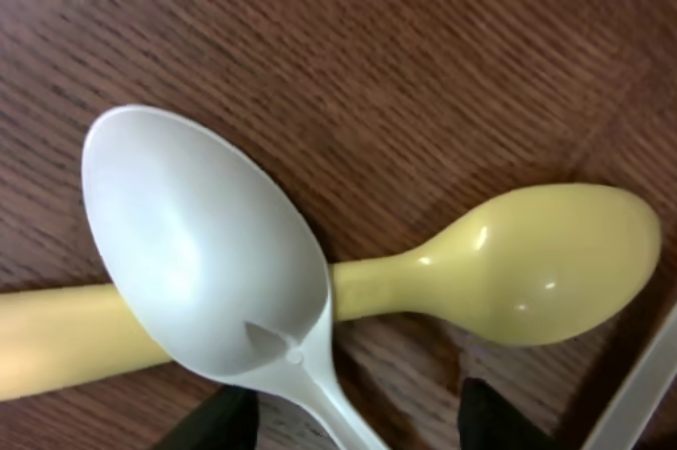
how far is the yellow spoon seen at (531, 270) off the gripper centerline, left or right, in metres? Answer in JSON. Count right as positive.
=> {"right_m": 0.034}
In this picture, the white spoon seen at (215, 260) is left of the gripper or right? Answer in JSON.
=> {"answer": "left"}
